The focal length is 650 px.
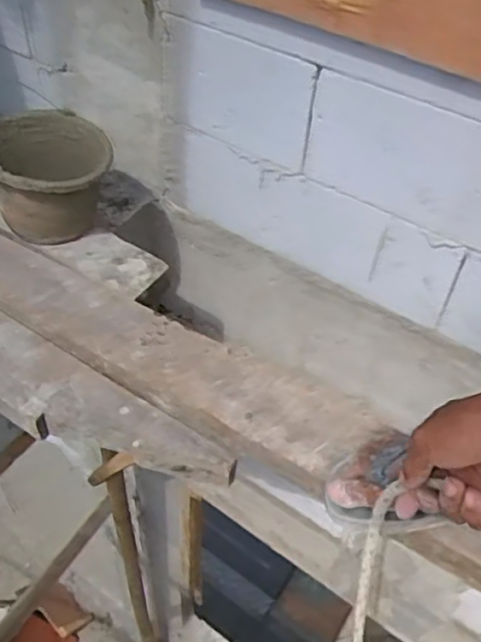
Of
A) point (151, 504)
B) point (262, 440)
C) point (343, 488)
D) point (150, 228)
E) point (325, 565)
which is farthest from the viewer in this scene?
point (151, 504)

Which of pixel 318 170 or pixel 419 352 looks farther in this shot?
pixel 419 352

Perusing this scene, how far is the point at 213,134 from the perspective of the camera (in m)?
1.10

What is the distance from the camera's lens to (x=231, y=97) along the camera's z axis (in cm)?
103.3

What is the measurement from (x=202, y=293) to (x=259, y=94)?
19.73 inches

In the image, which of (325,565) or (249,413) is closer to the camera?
(249,413)

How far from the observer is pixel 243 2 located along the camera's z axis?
89.2 cm

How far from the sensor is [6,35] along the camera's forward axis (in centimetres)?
120.1

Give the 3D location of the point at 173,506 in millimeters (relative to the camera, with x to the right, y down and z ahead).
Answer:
(-233, 644, 2309)

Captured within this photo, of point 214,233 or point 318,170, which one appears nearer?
point 318,170

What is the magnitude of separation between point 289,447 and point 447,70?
20.17 inches

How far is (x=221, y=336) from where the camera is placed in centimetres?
147.1

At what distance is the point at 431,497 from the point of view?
0.52 m

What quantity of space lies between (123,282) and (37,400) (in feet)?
0.81

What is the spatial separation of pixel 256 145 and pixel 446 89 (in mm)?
338

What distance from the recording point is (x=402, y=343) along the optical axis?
3.777 ft

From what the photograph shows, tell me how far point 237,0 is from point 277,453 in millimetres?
619

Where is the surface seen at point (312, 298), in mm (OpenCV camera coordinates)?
(133, -42, 1214)

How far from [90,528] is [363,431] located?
4.909 feet

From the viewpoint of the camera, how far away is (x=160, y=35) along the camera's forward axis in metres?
1.04

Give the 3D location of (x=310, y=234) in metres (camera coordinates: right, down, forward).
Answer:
(0.119, -0.147, 1.112)

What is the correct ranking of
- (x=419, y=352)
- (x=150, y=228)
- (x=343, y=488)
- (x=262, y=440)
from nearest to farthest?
(x=343, y=488) → (x=262, y=440) → (x=419, y=352) → (x=150, y=228)

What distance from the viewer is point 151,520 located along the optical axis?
2.40 m
